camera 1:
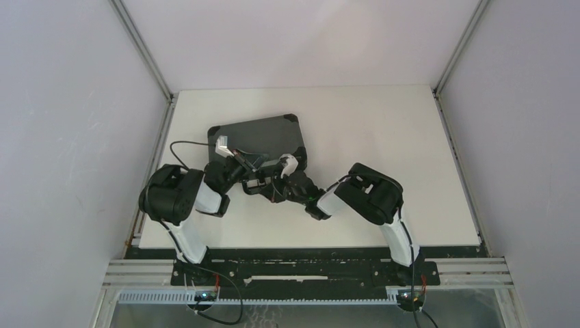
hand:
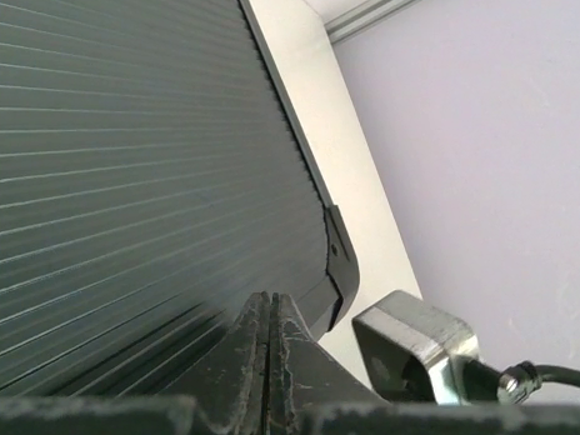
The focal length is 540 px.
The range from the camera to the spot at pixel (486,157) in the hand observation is 0.823 m.
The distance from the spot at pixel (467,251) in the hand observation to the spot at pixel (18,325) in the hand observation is 0.793 m.
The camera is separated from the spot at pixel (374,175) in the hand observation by 0.810 m.
